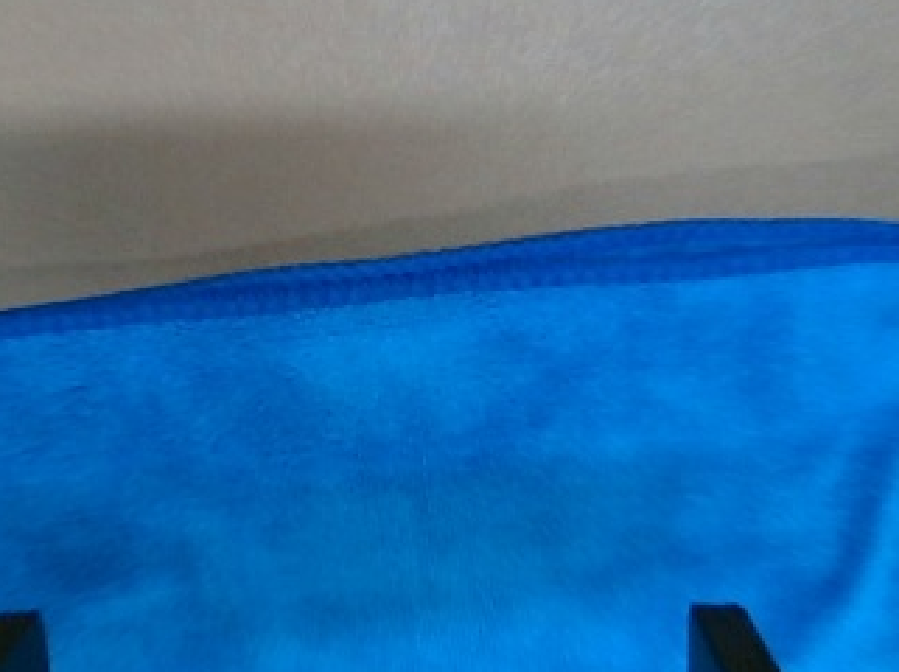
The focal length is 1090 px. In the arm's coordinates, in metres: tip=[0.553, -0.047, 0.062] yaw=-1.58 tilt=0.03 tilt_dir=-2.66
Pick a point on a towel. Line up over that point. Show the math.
Towel: at (362, 536)
Spot straight below the gripper: (380, 491)
Offset right in the picture ≈ -0.004 m
Offset up in the picture ≈ -0.009 m
Picture right, in the arm's axes = (cos(yaw), sin(yaw)) = (cos(-1.58), sin(-1.58)) = (-0.009, -1.000)
Picture up, in the arm's axes = (-sin(yaw), cos(yaw)) = (1.000, -0.009)
Move = offset right · picture right + offset up · picture up = -0.004 · (-0.009, -1.000) + (-0.009) · (1.000, -0.009) = (-0.009, 0.004) m
Target = tip + move = (0.553, -0.047) + (-0.009, 0.004) = (0.544, -0.043) m
Length of the move = √((-0.009)² + 0.004²) = 0.010 m
Already lined up (within 0.02 m)? 0.010 < 0.02, so yes
